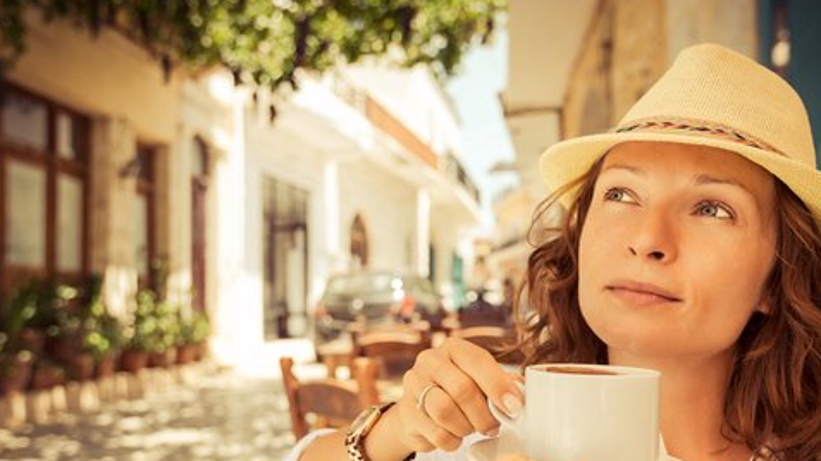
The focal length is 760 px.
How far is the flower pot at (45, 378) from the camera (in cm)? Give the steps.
Opposite edges: (31, 376), (65, 376)
True span: about 31.5 cm
Apparent span = 65 - 31 = 34 px
Distance = focal length * true span / apparent span = 760 * 31.5 / 34 = 704.1 cm
